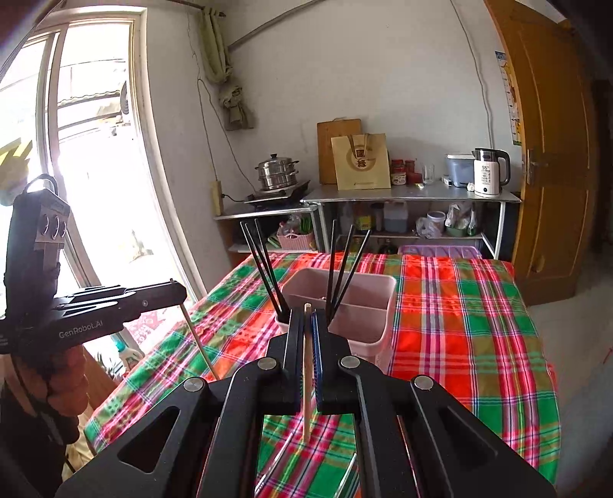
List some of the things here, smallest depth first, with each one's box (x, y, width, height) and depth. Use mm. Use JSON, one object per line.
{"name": "pink plastic basket", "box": [282, 268, 115, 105], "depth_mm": 283}
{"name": "white electric kettle", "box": [473, 148, 38, 49], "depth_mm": 829}
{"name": "beige paper bag", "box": [331, 134, 59, 56], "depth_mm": 1213}
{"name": "clear drinking glass", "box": [422, 164, 13, 21], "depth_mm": 1233}
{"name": "pink plastic basket", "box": [277, 228, 39, 23], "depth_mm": 1395}
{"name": "wooden cutting board", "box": [317, 119, 45, 65], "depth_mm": 1415}

